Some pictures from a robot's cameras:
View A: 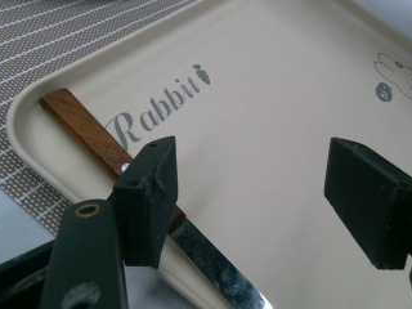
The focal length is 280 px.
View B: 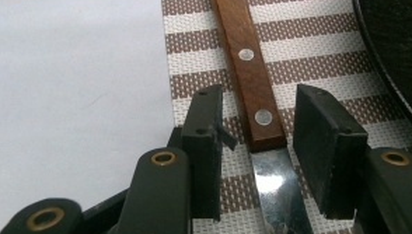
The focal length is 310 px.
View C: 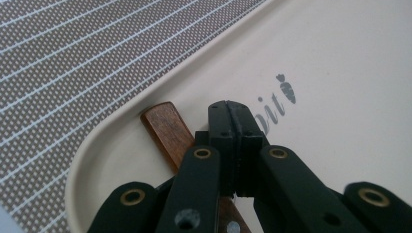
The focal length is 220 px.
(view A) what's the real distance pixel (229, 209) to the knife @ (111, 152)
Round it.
~3 inches

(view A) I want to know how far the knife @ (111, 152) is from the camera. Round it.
~6 inches

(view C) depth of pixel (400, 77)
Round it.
~7 inches

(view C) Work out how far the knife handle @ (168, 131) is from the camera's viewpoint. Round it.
~4 inches

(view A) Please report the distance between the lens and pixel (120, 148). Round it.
~6 inches

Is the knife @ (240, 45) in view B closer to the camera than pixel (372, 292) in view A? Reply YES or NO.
YES

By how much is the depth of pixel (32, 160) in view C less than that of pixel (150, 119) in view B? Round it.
1 inch

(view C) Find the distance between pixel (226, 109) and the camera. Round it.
~4 inches

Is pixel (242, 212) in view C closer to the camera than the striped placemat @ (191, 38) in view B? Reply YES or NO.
YES

